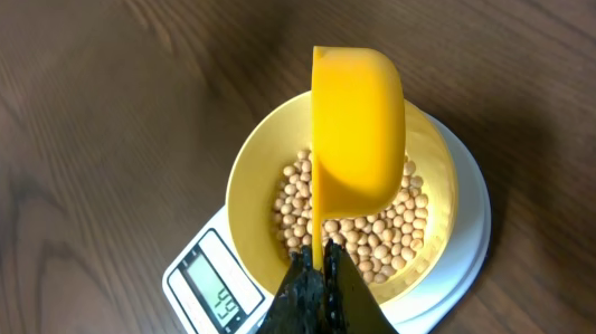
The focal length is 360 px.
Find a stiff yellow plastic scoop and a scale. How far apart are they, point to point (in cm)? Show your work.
Stiff yellow plastic scoop: pixel (357, 96), depth ≈ 10.1 cm
Scale: pixel (220, 303), depth ≈ 24.8 cm
Difference across the image ≈ 14.0 cm
Depth difference = 24.8 − 10.1 = 14.7 cm
Total distance = √(difference across the image² + depth difference²) = √(14.0² + 14.7²) = 20.3 cm
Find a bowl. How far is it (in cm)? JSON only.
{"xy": [281, 136], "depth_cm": 22.1}
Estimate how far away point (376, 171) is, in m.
0.099
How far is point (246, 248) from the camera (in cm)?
19.2
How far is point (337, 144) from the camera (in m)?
0.098
